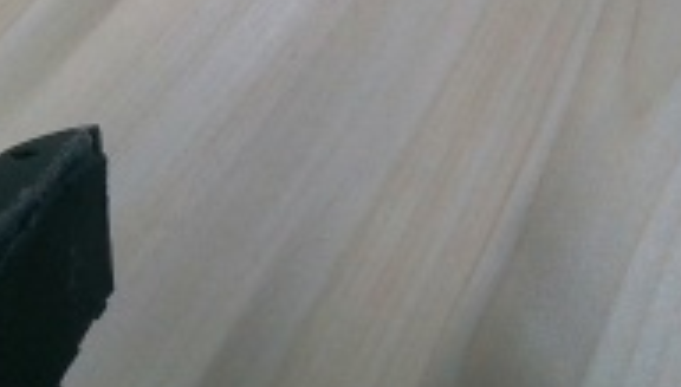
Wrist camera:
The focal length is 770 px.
Guess how far point <455, 136> is from the lens. (in inches) Roughly is fine. Number only.
6
Would point <40, 246> be more than 2in from the camera in this shot? Write 1 for yes and 0 for no.
1
I'd like the distance from the camera to point <583, 86>. (in inches) Roughly is fine. Number only.
6
Would point <640, 378> be more than 7in from the camera in this shot? Write 1 for yes and 0 for no.
0
Point <40, 15> and point <40, 246>: distance, in inches? Roughly is fine. Number only.
4
What's the straight distance from point <455, 136> over to point <654, 346>, in inches? Roughly is fine. Number only.
2
